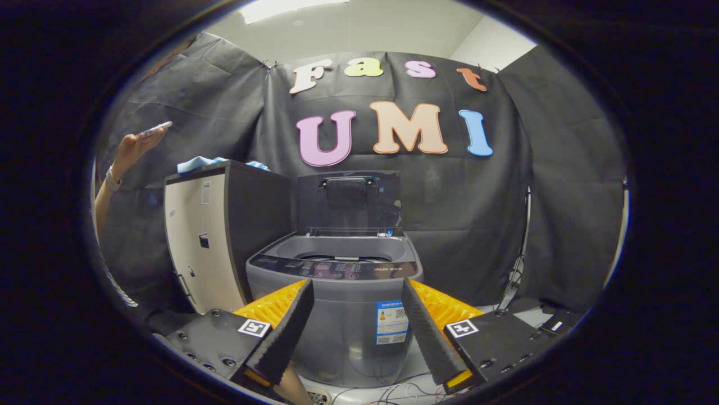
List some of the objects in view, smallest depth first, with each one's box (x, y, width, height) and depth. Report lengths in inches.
- colorful letter decoration: [459, 110, 34, 46], 26.7 in
- colorful letter decoration: [370, 101, 78, 53], 27.3 in
- black curtain: [250, 52, 279, 253], 28.3 in
- colorful letter decoration: [297, 110, 59, 56], 31.0 in

